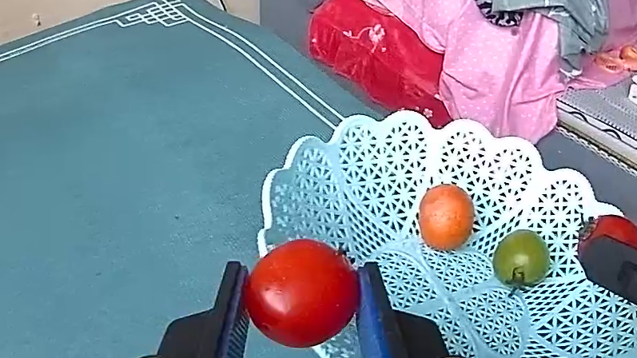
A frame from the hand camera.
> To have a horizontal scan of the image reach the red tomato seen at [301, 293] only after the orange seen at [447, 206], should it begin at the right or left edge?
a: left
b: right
b: right
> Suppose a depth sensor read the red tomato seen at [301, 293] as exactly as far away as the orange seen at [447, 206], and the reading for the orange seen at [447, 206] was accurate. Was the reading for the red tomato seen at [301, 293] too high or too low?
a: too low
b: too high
b: too high
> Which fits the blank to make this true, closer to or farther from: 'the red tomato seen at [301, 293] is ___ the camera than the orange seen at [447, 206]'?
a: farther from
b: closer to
b: closer to
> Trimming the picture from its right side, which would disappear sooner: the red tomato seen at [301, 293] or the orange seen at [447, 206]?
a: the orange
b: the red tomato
a: the orange
